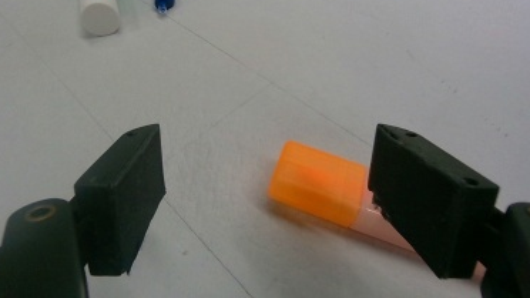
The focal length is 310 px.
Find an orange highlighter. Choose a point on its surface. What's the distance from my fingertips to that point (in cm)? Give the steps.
Where the fingertips would meet: pixel (263, 144), depth ≈ 11.2 cm
Orange highlighter: pixel (319, 180), depth ≈ 12.6 cm
Ahead = object depth - fingertip depth = 12.6 - 11.2 = 1.4 cm
Right of the fingertips ≈ 2.4 cm
Down from the fingertips ≈ 1.5 cm
Distance = √(ahead² + right² + down²) = √(1.4² + 2.4² + 1.5²) = 3.2 cm
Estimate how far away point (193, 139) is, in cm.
16.5
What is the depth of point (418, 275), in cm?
12.1
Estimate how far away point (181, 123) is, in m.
0.171
